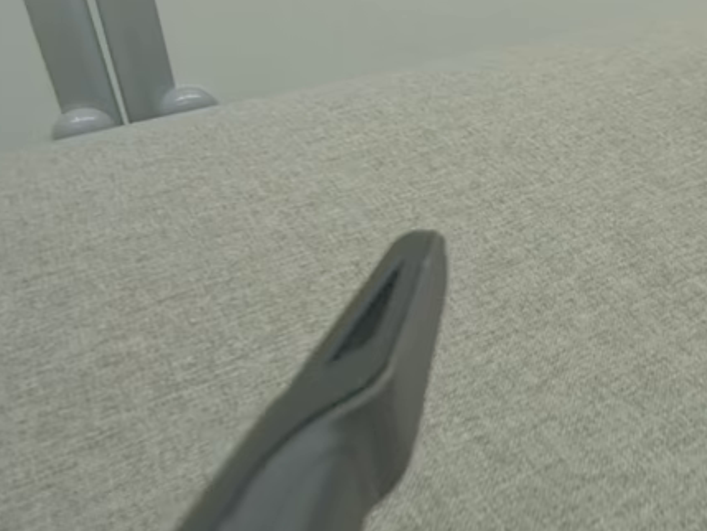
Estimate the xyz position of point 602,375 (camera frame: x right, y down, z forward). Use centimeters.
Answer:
(5.7, 2.6, 18.1)

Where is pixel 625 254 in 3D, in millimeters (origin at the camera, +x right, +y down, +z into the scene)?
(74, -3, 214)

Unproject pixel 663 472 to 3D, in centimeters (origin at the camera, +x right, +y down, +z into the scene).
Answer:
(6.2, 4.3, 15.8)

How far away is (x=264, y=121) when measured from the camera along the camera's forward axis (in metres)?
0.314

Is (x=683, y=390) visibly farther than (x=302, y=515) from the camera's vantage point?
Yes

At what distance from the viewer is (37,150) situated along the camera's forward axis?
30.9 centimetres

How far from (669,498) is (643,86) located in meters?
0.199

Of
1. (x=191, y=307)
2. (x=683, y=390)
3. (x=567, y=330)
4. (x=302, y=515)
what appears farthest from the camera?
(x=191, y=307)

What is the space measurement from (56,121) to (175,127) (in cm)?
32.7

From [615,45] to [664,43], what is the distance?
0.079 ft

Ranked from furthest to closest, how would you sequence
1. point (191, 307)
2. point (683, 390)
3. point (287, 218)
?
1. point (287, 218)
2. point (191, 307)
3. point (683, 390)

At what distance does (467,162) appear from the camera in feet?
0.868

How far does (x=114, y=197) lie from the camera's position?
0.894ft

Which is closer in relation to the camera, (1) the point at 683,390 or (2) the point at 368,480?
(2) the point at 368,480

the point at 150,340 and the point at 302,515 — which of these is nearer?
the point at 302,515

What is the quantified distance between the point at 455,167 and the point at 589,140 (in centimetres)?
4.9

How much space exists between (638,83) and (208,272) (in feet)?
0.606

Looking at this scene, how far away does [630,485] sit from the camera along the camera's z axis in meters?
0.157

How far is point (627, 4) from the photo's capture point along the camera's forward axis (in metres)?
0.710

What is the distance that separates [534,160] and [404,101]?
7.5cm

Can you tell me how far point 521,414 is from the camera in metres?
0.175

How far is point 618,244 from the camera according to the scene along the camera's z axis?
218 millimetres

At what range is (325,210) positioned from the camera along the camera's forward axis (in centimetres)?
25.0
